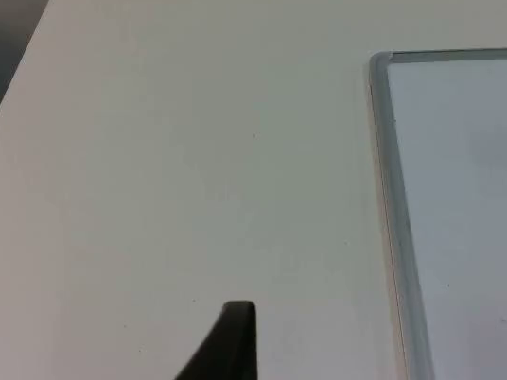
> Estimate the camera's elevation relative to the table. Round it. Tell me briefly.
The camera is 0.38 m above the table.
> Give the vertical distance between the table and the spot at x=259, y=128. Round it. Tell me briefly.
Relative to the table, the height of the spot at x=259, y=128 is 0.00 m.
